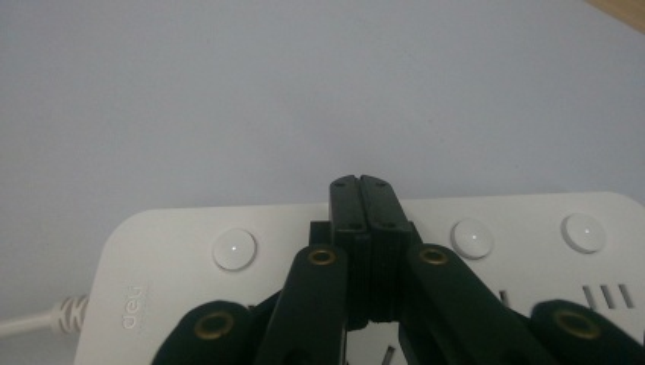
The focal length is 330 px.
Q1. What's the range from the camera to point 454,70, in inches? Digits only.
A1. 7.7

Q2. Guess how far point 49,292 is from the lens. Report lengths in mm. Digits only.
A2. 137

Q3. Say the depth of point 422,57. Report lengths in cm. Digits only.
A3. 20.1

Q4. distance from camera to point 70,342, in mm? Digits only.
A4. 129

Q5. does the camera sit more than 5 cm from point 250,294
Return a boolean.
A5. True

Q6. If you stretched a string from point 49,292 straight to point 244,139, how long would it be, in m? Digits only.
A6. 0.106

